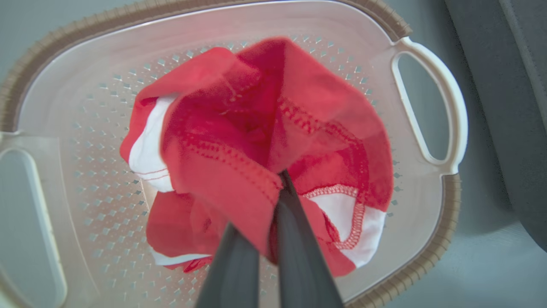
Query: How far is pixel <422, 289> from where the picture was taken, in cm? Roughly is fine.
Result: about 30 cm
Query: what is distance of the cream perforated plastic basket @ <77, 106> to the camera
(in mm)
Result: about 161 mm
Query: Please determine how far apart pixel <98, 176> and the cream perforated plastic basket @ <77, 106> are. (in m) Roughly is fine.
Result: about 0.07 m
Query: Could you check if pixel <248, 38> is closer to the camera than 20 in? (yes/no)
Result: yes
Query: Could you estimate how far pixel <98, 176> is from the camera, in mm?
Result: about 193 mm
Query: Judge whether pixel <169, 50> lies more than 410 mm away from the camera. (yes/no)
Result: no
